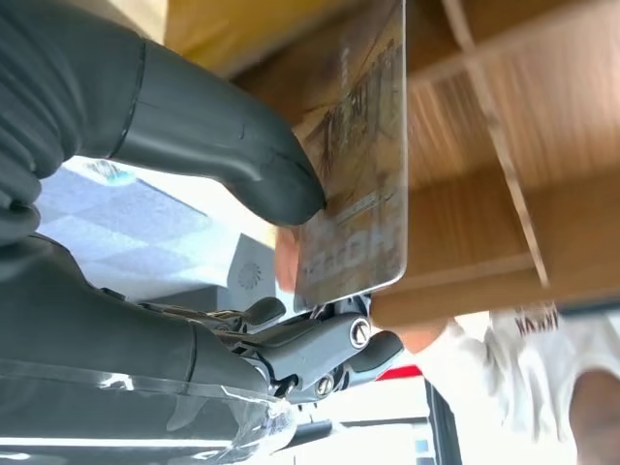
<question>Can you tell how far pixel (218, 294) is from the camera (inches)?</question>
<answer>118.2 inches</answer>
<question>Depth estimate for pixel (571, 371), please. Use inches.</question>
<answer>26.9 inches</answer>
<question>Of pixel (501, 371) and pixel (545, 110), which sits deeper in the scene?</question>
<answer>Pixel (501, 371)</answer>
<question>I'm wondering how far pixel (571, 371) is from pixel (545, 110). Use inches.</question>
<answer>26.1 inches</answer>
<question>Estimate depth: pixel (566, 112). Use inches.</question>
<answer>7.5 inches</answer>
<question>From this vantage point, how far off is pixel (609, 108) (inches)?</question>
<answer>7.3 inches</answer>
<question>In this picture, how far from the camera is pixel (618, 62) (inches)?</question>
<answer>6.7 inches</answer>
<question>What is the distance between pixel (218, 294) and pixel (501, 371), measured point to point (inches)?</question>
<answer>97.8 inches</answer>
